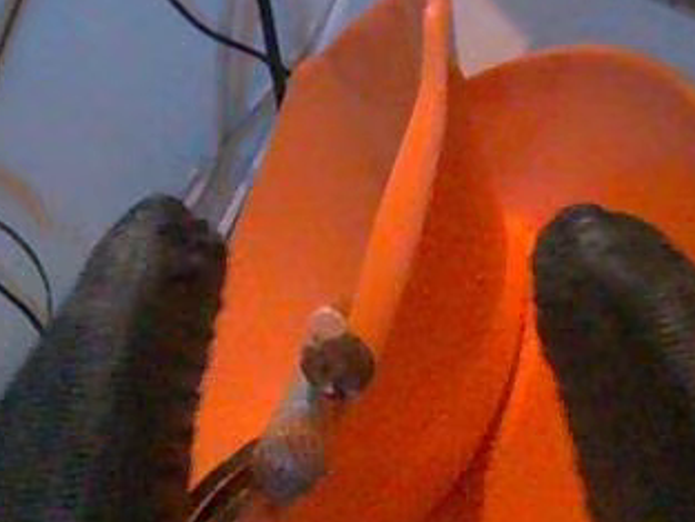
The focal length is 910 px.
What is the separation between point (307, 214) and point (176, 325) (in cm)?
22.6

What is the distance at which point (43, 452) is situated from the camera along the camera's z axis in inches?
2.52

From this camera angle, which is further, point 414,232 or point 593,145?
point 593,145

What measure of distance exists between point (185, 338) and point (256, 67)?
41.4cm

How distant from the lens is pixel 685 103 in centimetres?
17.5

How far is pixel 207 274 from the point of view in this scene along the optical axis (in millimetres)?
96

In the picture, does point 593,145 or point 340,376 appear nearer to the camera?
point 340,376

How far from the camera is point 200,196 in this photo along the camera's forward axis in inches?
20.44

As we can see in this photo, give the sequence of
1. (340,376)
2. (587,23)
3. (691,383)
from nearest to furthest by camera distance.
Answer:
(691,383) < (340,376) < (587,23)

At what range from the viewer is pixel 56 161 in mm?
513

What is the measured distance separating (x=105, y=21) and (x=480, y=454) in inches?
13.98

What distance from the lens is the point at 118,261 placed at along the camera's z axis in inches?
3.29

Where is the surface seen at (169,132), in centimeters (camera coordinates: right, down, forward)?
(-10.3, -7.3, 50.6)

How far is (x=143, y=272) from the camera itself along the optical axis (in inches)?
3.22

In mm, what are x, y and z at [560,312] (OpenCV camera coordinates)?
(22, 5, 97)

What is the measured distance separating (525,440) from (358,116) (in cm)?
12.7

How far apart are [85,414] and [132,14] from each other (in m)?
0.44

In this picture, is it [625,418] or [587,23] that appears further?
[587,23]

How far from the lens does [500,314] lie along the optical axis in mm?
209

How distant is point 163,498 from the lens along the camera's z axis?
0.246 feet

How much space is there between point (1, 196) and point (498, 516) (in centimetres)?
41.5

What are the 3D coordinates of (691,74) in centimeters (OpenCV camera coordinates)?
(7.8, -4.2, 20.6)

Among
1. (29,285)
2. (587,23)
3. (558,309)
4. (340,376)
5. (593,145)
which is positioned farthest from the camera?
(29,285)
